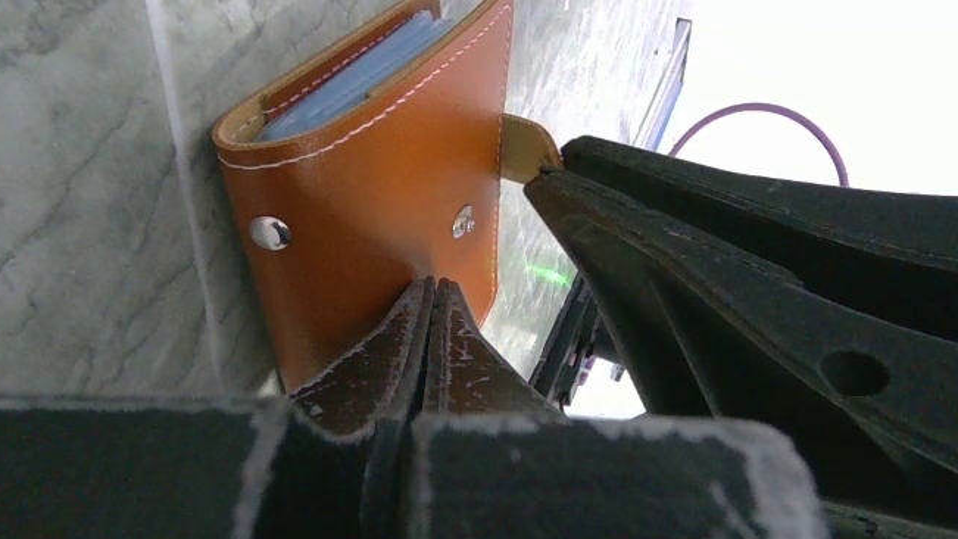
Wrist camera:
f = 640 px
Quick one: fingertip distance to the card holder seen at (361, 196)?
4.5 cm
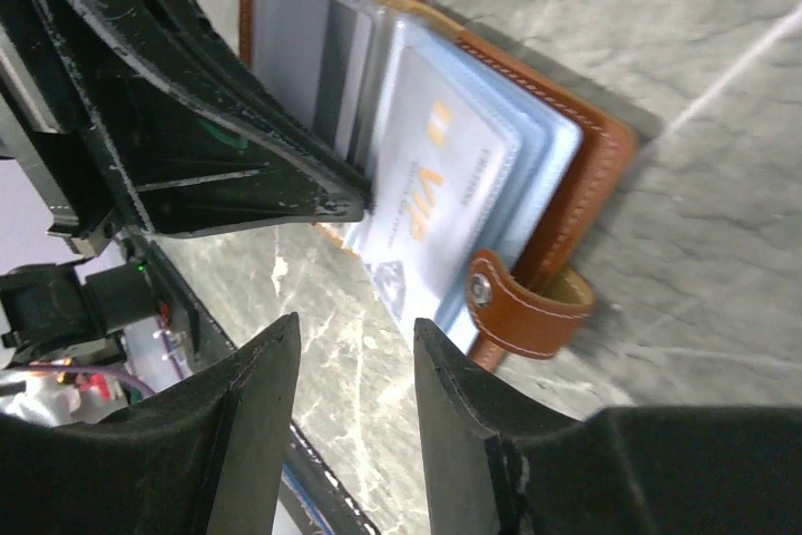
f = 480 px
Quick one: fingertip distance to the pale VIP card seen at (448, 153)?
5.9 cm
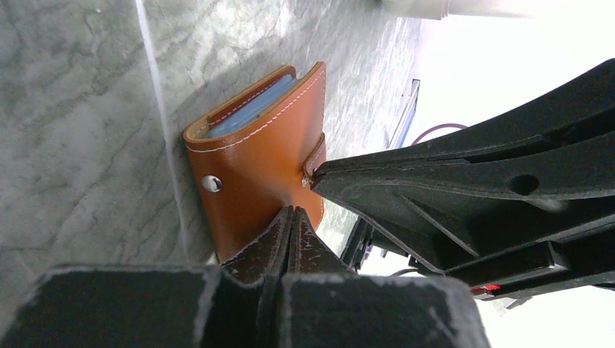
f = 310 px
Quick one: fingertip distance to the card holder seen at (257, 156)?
4.8 cm
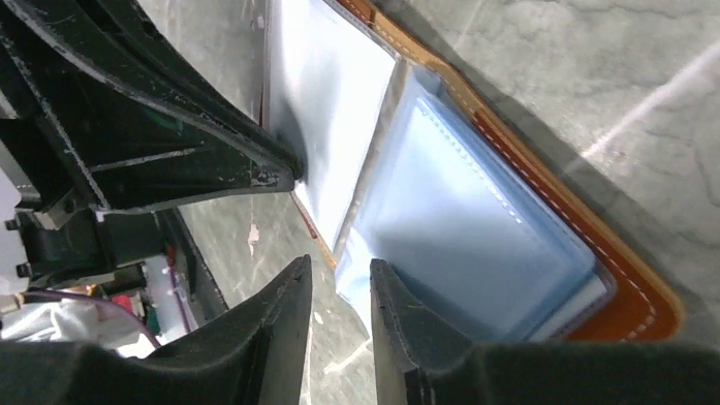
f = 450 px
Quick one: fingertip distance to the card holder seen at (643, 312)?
8.9 cm
